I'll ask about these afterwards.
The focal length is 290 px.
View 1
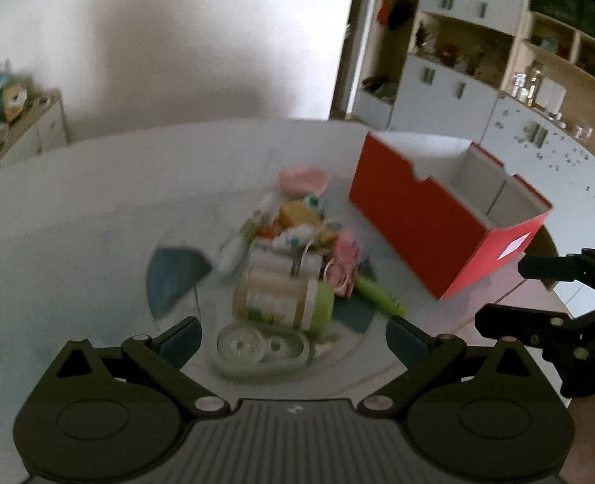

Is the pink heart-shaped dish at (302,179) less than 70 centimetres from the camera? Yes
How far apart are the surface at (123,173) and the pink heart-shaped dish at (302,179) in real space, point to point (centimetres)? In the real scene, the surface at (123,173) and the pink heart-shaped dish at (302,179) are separated by 28.4 centimetres, point to point.
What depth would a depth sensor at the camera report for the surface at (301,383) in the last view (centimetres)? From the lens, the surface at (301,383) in the last view is about 22.0 centimetres away.
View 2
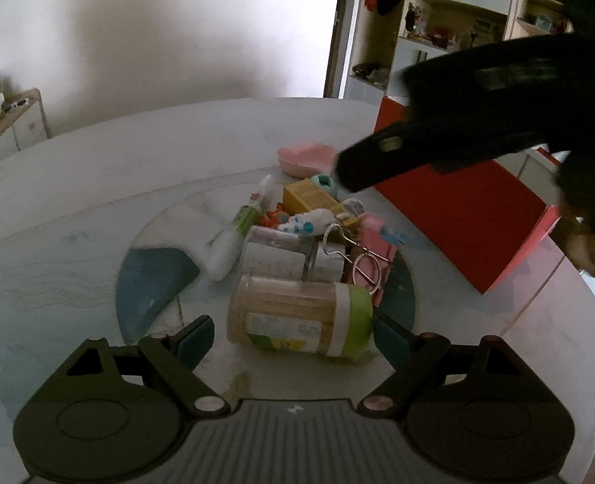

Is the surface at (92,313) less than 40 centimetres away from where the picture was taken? Yes
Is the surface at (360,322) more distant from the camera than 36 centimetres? No
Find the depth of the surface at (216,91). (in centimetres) Seen from the camera, the surface at (216,91) lies at a depth of 103.3 centimetres.
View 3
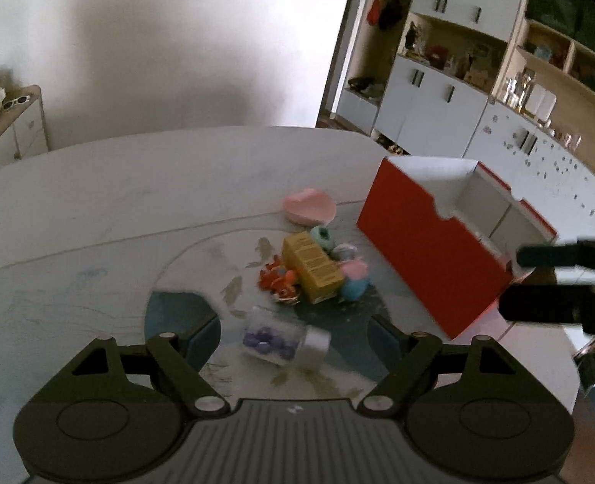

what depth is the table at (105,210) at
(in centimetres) Along the camera's viewing axis, the table at (105,210) is 31.7 centimetres out.
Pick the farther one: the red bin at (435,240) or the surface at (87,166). Between the red bin at (435,240) and the surface at (87,166), the object deeper in the scene is the surface at (87,166).
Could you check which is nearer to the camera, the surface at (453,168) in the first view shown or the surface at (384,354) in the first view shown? Between the surface at (453,168) in the first view shown and the surface at (384,354) in the first view shown, the one more in the foreground is the surface at (384,354) in the first view shown.
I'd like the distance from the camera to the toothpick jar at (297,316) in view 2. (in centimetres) Judging by eye, the toothpick jar at (297,316) in view 2 is 14.7 centimetres from the camera.
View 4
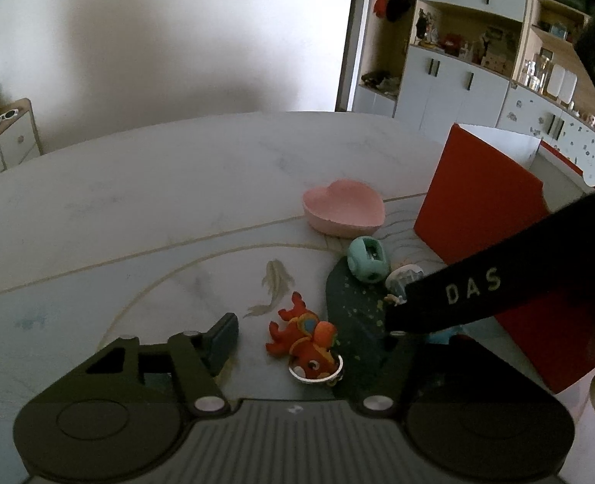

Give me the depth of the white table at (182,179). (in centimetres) The distance from the camera to the white table at (182,179) comes out to 29.8 centimetres.
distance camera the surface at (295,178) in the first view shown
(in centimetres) Relative to the camera, the surface at (295,178) in the first view shown sits at a depth of 41.1 centimetres.
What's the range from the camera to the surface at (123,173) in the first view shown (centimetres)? The surface at (123,173) in the first view shown is at a depth of 38.6 centimetres.
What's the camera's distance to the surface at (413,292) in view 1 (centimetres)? The photo places the surface at (413,292) in view 1 at a depth of 32.3 centimetres.
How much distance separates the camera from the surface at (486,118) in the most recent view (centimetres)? The estimated depth of the surface at (486,118) in the most recent view from the camera is 151.5 centimetres.
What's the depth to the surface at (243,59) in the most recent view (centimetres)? From where the picture was taken, the surface at (243,59) in the most recent view is about 87.1 centimetres away.
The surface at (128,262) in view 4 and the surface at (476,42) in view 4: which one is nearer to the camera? Between the surface at (128,262) in view 4 and the surface at (476,42) in view 4, the one more in the foreground is the surface at (128,262) in view 4.
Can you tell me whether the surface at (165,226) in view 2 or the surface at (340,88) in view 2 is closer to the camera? Looking at the surface at (165,226) in view 2 and the surface at (340,88) in view 2, what sits nearer the lens is the surface at (165,226) in view 2.
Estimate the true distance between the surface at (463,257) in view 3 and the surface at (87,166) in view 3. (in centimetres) Measured in 3D, the distance from the surface at (463,257) in view 3 to the surface at (87,166) in view 3 is 56.6 centimetres.
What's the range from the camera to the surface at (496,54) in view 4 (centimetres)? The surface at (496,54) in view 4 is at a depth of 136.1 centimetres.
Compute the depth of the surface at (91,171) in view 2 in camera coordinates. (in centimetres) The surface at (91,171) in view 2 sits 30.0 centimetres from the camera.
